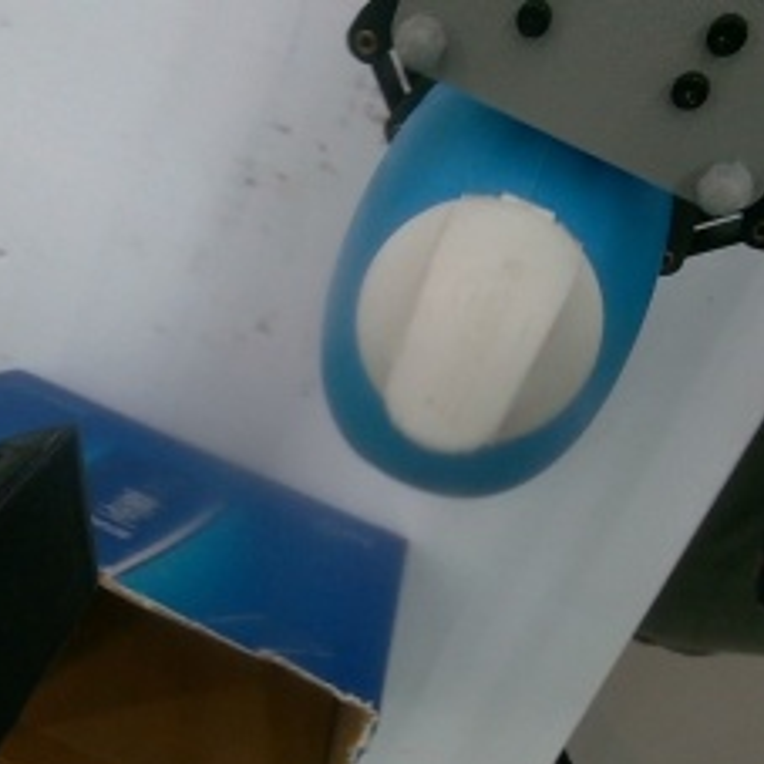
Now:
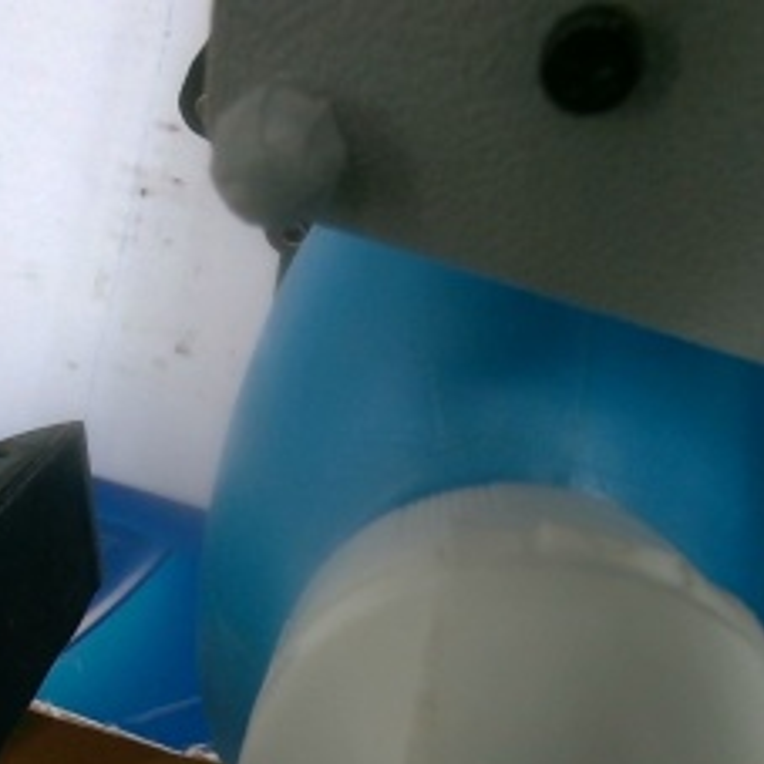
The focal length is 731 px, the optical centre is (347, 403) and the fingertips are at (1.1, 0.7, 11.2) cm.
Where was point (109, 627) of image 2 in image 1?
[185, 551]
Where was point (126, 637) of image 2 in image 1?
[200, 560]
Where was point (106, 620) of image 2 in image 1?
[181, 546]
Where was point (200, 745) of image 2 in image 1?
[268, 650]
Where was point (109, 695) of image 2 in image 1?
[192, 597]
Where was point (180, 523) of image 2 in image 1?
[239, 483]
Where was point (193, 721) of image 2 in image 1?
[260, 630]
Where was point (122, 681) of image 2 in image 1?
[201, 590]
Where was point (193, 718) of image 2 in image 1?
[260, 628]
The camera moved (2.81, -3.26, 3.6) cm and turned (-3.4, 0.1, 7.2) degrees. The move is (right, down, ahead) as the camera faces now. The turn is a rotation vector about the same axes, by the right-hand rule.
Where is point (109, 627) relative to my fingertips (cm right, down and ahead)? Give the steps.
Match in image 1: (185, 551)
Lens distortion: small
With the camera's turn undone = (185, 551) rotated by (3.4, -0.1, -7.2) degrees = (202, 525)
Disparity in y = 525 - 627 = -102 px
Pixels from centre = 525 - 403 = 122 px
Depth = (focal length * move down - pixels from centre * move ahead) / disparity = (731 * (-3.26) - 122 * 3.6) / (-102) = (-2383.06 - 439.2) / (-102) = -2822.26 / (-102) = 27.7 cm
Right of the camera = (x - centre x) * depth / focal length = (109 - 347) * 27.7 / 731 = -9.0 cm
Down from the camera = (y - centre y) * depth / focal length = (627 - 403) * 27.7 / 731 = 8.5 cm
Offset = (right, down, depth) - fingertips = (-9.0, 8.5, 27.7) - (1.1, 0.7, 11.2) = (-10.1, 7.8, 16.5) cm
Between the fingers? no
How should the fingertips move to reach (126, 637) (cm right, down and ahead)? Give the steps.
Match in image 1: (200, 560)
Lens distortion: small
With the camera's turn undone = (200, 560) rotated by (3.4, -0.1, -7.2) degrees = (218, 532)
Disparity in y = 532 - 637 = -105 px
Pixels from centre = 532 - 403 = 129 px
Depth = (focal length * move down - pixels from centre * move ahead) / disparity = (731 * (-3.26) - 129 * 3.6) / (-105) = (-2383.06 - 464.4) / (-105) = -2847.46 / (-105) = 27.1 cm
Right of the camera = (x - centre x) * depth / focal length = (126 - 347) * 27.1 / 731 = -8.2 cm
Down from the camera = (y - centre y) * depth / focal length = (637 - 403) * 27.1 / 731 = 8.7 cm
Offset = (right, down, depth) - fingertips = (-8.2, 8.7, 27.1) - (1.1, 0.7, 11.2) = (-9.3, 8.0, 15.9) cm
Between the fingers? no
